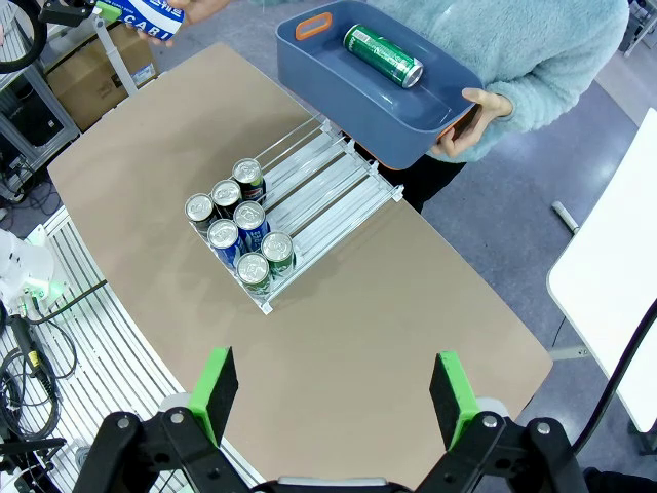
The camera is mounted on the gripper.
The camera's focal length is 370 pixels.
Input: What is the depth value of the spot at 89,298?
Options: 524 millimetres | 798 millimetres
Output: 798 millimetres
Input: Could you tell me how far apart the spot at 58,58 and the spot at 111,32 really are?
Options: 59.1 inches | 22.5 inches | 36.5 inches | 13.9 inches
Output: 13.9 inches
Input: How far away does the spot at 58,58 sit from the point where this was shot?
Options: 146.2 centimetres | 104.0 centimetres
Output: 146.2 centimetres
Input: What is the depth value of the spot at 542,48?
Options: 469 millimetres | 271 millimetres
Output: 469 millimetres
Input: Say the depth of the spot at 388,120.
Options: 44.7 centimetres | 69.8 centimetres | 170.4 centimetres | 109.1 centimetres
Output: 44.7 centimetres
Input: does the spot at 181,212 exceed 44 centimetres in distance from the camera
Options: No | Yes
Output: Yes
